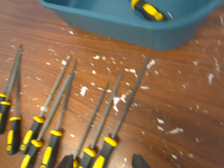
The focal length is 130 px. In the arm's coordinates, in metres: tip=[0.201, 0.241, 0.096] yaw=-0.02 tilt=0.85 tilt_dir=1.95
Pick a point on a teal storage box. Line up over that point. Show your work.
Teal storage box: at (116, 28)
Spot straight below the gripper: (125, 150)
Error right in the picture ≈ 0.009 m, after correcting for the viewing angle (in raw pixels, the point is left of the landing spot)
Error up in the picture ≈ 0.131 m
Picture right, in the arm's axes = (cos(yaw), sin(yaw)) = (cos(-0.02), sin(-0.02)) = (1.000, -0.020)
Picture up, in the arm's axes = (-sin(yaw), cos(yaw)) = (0.020, 1.000)
Move = error right × picture right + error up × picture up = 0.009 × (1.000, -0.020) + 0.131 × (0.020, 1.000) = (0.012, 0.131) m
Goal = tip + move = (0.201, 0.241) + (0.012, 0.131) = (0.213, 0.372) m
Length of the move = √(0.012² + 0.131²) = 0.132 m
Lined up already (within 0.02 m)? 0.132 ≥ 0.02, so no
